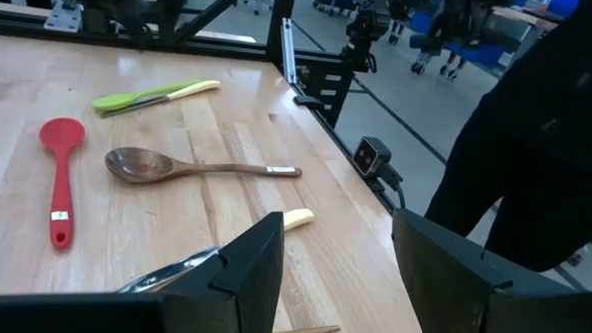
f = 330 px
distance from camera to pixel 402,236? Tell me briefly. -> It's roughly 9.6 cm from the lens.
Does pixel 389,97 lie beyond 600 cm of the camera? Return a boolean. -> False
Pixel 106,288 is how far from the camera? Tell me briefly. -> Roughly 26.9 cm from the viewpoint.
How far away from the viewer does pixel 287,130 sit? Tell me briefly. -> 54.3 cm from the camera.
Say how far pixel 106,288 is from pixel 402,143. Tell me briefly. -> I get 232.8 cm.
